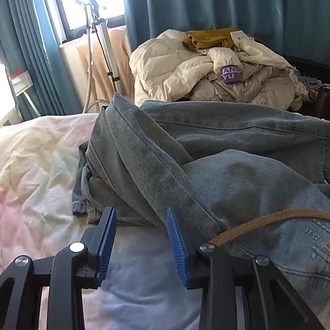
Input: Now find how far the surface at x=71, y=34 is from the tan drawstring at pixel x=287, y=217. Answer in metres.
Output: 1.806 m
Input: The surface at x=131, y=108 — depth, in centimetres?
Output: 25.1 cm
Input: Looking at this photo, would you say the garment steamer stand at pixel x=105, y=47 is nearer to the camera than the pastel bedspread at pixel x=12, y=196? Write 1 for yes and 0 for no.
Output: 0
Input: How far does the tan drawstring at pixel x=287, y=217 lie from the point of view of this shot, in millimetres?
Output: 173 mm
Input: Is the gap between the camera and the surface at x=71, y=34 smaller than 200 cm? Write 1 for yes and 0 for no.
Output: 1
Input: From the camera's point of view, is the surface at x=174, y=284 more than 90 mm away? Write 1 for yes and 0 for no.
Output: 1
